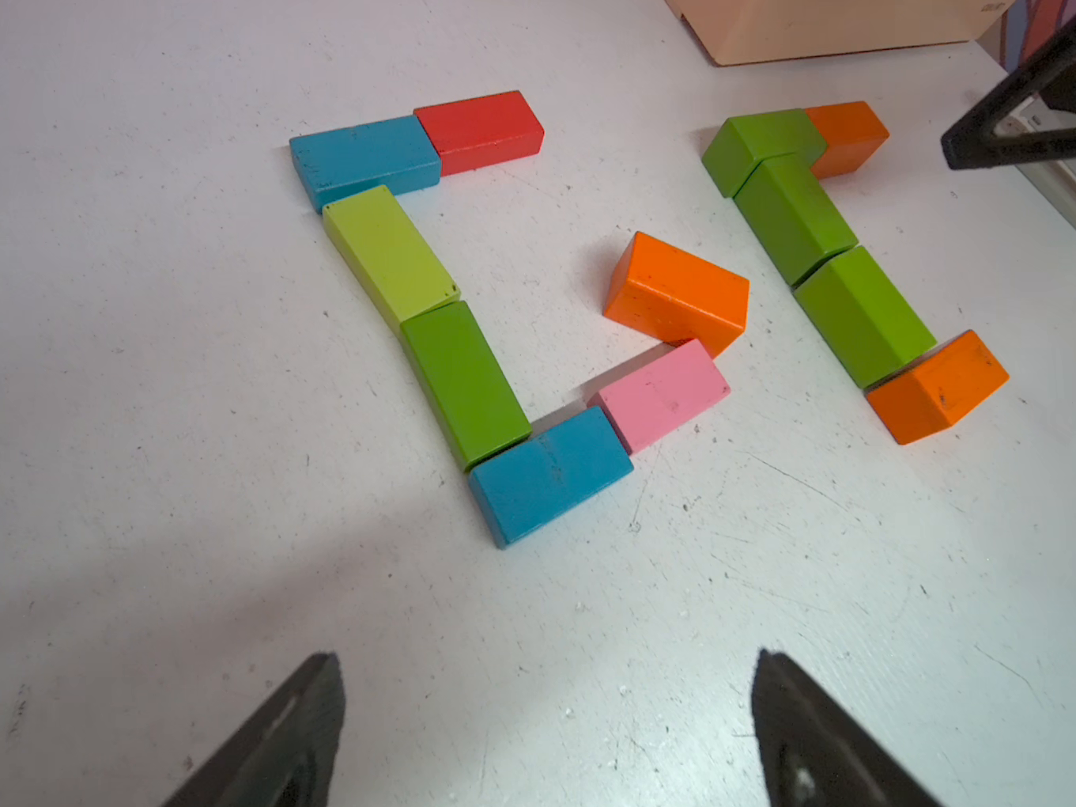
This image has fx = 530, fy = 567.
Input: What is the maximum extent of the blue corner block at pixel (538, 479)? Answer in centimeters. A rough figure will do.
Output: Somewhere around 6 centimeters.
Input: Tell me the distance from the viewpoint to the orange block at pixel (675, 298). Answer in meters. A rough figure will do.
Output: Maybe 0.24 meters.
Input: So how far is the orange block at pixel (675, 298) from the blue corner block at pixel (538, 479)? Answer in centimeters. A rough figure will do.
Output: It comes to 10 centimeters.
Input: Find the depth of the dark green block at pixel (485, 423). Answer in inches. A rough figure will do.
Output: 8 inches or so.
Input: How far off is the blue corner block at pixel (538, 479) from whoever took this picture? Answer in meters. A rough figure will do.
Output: The depth is 0.20 meters.
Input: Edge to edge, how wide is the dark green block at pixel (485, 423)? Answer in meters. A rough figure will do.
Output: It's about 0.03 meters across.
